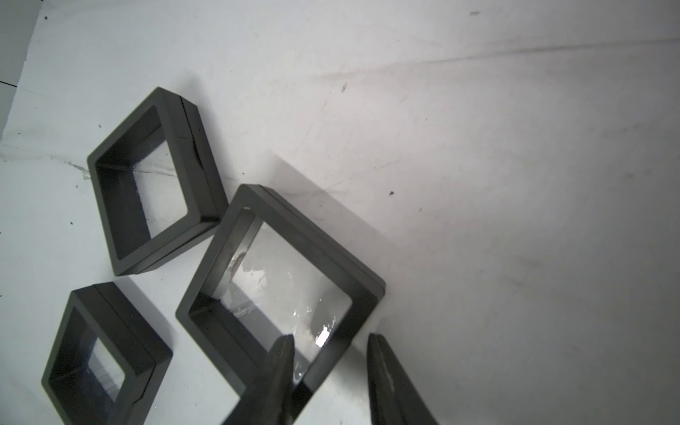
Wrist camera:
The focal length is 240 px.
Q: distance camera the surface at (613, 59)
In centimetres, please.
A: 7.4
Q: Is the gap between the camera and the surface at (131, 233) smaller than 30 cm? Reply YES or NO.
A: YES
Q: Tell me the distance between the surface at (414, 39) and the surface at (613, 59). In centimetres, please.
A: 6.2
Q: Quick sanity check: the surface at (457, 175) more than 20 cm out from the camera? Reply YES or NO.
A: NO
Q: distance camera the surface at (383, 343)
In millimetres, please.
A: 87
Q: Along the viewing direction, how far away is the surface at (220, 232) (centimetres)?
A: 10.6
